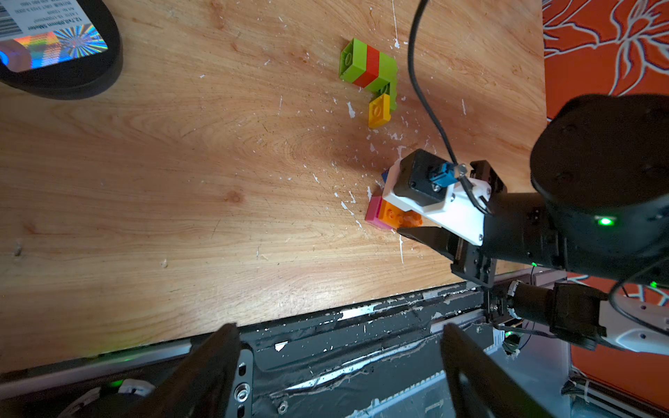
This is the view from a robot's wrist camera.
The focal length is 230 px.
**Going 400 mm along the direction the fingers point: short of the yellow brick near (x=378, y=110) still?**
No

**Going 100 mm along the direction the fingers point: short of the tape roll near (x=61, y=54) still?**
Yes

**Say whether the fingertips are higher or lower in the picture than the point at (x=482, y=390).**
Higher

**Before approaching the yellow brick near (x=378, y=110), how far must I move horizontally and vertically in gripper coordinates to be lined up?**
Right: 2.1 in and up: 2.0 in

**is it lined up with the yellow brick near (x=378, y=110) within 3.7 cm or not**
No

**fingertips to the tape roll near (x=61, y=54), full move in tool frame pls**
Left: 7.3 in, up: 3.9 in and forward: 4.7 in

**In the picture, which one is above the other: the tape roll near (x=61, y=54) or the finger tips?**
The tape roll near (x=61, y=54)

